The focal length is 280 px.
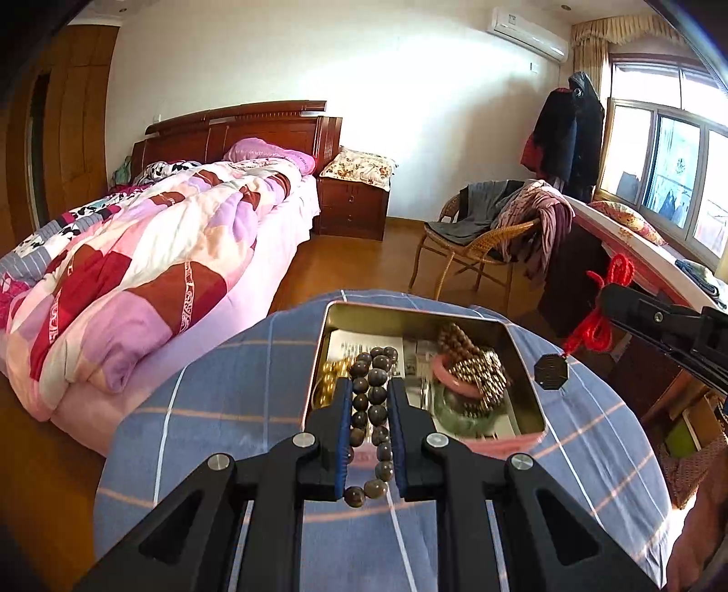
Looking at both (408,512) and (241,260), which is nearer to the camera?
(408,512)

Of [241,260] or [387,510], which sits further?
[241,260]

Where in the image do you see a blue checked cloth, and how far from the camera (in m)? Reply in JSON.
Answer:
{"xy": [219, 401], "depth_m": 0.217}

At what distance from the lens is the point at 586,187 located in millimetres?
1436

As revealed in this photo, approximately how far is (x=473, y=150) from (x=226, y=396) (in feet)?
8.472

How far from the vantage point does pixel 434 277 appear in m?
1.715

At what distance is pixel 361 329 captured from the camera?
1.007 ft

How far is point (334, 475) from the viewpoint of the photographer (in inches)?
2.67

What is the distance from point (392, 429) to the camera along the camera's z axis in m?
0.090

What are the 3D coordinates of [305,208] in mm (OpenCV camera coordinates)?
(-370, -631, 1569)

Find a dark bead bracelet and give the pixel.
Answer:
(373, 401)

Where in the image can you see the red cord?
(596, 314)

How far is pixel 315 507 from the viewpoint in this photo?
0.167m

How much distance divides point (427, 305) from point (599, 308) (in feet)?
0.886

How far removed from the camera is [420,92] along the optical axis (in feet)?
5.682

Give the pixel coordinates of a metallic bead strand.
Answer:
[482, 369]

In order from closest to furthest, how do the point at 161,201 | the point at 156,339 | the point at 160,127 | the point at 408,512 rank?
the point at 408,512, the point at 156,339, the point at 161,201, the point at 160,127

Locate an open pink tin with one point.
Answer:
[523, 360]

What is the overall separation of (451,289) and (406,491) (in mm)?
1649

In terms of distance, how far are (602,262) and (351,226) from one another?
67.88 inches

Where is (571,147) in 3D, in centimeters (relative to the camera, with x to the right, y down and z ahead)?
(146.6, -119.5, 133.8)

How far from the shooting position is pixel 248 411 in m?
0.218

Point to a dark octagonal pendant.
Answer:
(552,371)
